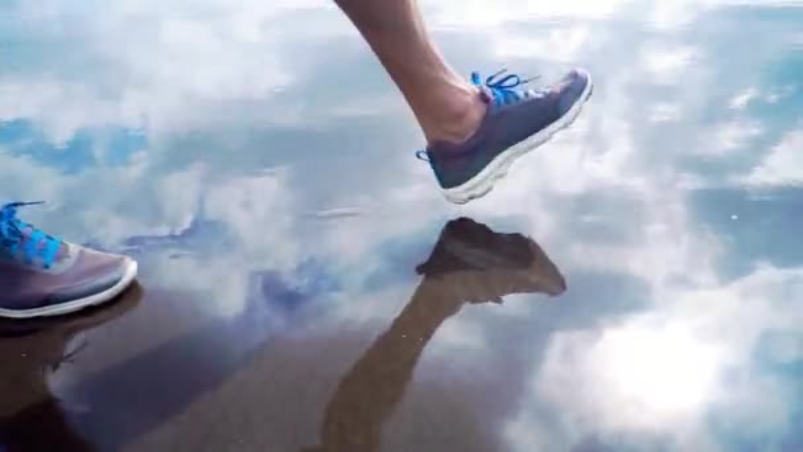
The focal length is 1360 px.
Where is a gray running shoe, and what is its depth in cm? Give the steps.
Pixel: (505, 131)
Edge pixels: (439, 183), (587, 72)
Apparent size = √((587 - 439)² + (183 - 72)²) = 185 px
Physical size ≈ 27.1 cm
Distance = focal length × physical size / apparent size = 1360 × 27.1 / 185 = 199.2 cm
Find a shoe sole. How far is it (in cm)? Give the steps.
Pixel: (515, 153)
Edge pixels: (454, 202), (593, 90)
Apparent size = √((593 - 454)² + (202 - 90)²) = 179 px
Physical size ≈ 25.9 cm
Distance = focal length × physical size / apparent size = 1360 × 25.9 / 179 = 196.8 cm
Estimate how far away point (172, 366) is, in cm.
172.6
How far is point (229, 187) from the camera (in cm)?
211.2
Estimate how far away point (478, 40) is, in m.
2.681
